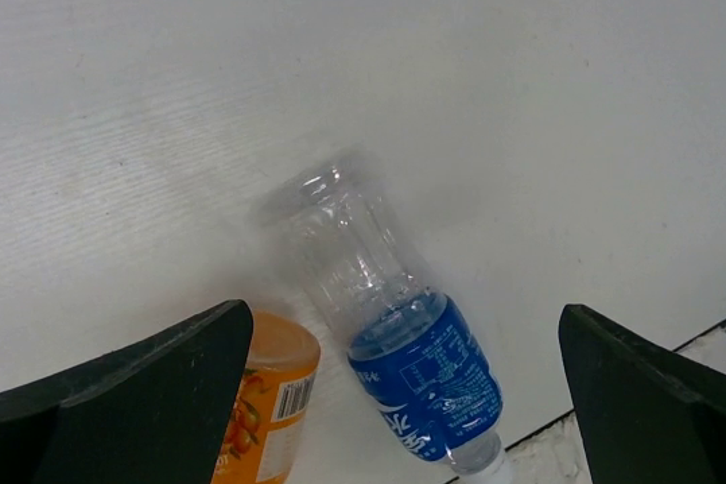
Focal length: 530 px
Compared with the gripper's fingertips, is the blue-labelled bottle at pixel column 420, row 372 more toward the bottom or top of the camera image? bottom
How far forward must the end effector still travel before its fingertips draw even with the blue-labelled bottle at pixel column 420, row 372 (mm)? 35
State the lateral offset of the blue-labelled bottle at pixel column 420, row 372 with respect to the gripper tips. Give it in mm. right: 4
